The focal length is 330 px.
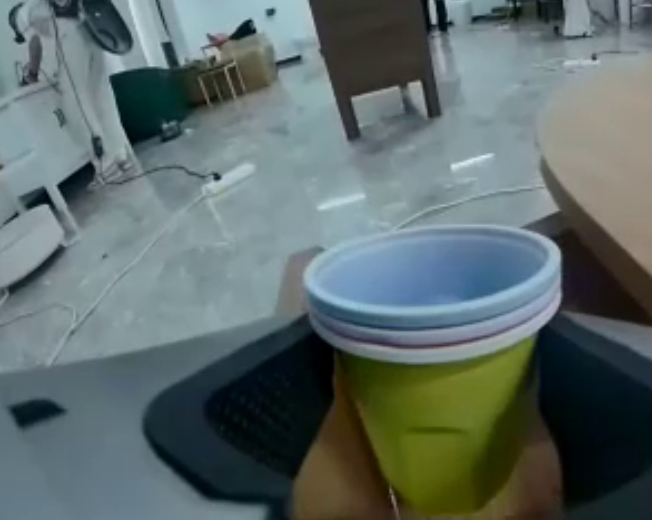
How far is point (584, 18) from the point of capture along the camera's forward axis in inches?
70.74

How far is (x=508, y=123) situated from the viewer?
111.7 centimetres

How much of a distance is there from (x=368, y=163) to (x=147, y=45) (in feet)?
13.926

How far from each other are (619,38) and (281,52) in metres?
5.110

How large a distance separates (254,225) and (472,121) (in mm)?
975

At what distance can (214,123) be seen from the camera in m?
2.751

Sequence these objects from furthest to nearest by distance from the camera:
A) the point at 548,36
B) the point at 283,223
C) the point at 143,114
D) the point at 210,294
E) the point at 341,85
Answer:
the point at 143,114, the point at 548,36, the point at 341,85, the point at 283,223, the point at 210,294

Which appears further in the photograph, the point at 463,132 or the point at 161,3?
the point at 161,3

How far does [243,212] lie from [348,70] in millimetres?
723

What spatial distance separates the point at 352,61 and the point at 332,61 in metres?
0.086

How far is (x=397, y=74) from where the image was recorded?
1265 millimetres

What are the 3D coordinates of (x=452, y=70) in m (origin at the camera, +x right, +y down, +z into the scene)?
(0.878, -1.357, 2.016)

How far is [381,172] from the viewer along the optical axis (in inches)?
45.66

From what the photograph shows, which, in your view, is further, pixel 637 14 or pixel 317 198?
pixel 637 14

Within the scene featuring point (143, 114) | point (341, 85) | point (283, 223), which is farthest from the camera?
point (143, 114)

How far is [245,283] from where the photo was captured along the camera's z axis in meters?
0.953

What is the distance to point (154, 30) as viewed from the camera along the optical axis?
390.3 cm

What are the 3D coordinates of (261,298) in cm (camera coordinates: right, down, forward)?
(-15.9, 9.8, 88.5)

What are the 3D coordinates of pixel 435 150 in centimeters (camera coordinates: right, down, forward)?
(39.9, -40.2, 115.5)

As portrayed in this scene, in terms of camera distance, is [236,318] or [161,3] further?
[161,3]

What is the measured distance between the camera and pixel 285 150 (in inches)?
65.81

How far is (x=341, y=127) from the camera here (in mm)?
1689

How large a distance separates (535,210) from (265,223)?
0.838 metres
